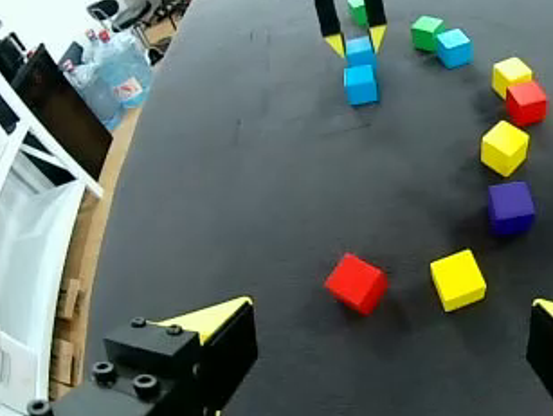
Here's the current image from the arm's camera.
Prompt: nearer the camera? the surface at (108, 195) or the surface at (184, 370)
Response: surface at (184, 370)

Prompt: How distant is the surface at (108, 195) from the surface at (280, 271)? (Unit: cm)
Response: 170.0

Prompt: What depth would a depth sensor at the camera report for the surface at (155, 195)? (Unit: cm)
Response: 43.6

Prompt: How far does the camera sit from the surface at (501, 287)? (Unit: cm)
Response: 23.7

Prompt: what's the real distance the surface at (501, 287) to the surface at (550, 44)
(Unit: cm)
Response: 31.6

